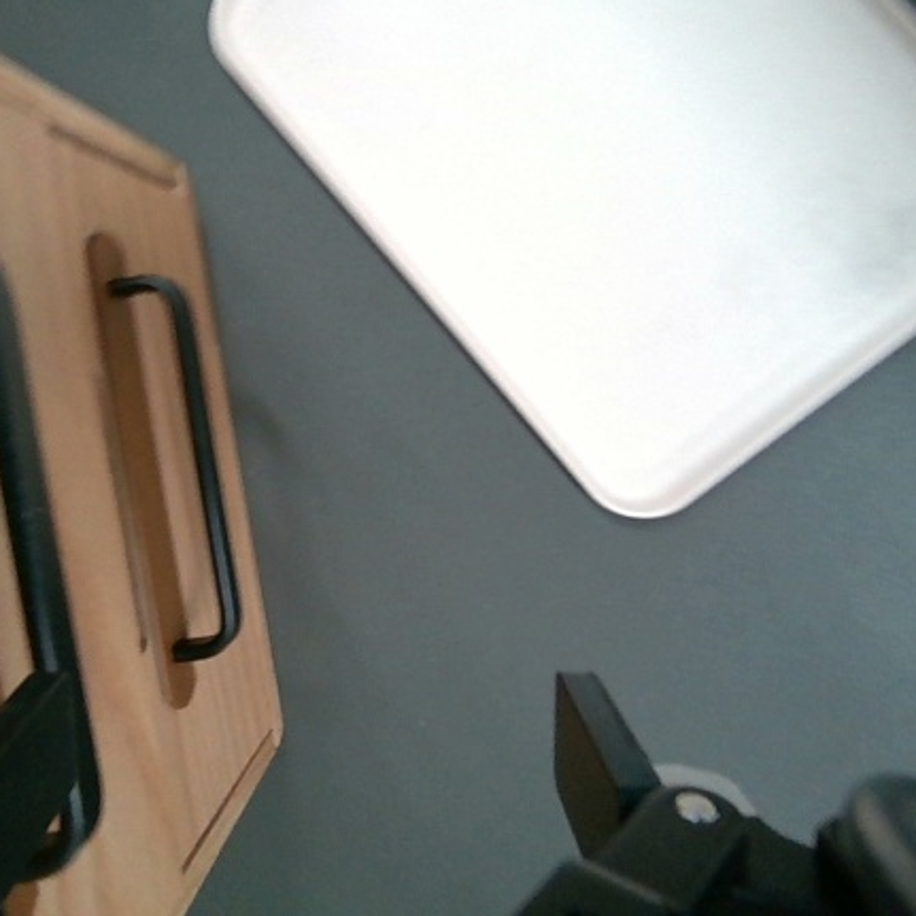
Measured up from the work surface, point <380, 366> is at 0 centimetres.
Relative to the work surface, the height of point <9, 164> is 19 centimetres.
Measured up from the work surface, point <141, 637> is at 16 centimetres.
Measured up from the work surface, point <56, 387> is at 19 centimetres.
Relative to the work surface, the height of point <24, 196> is 19 centimetres.
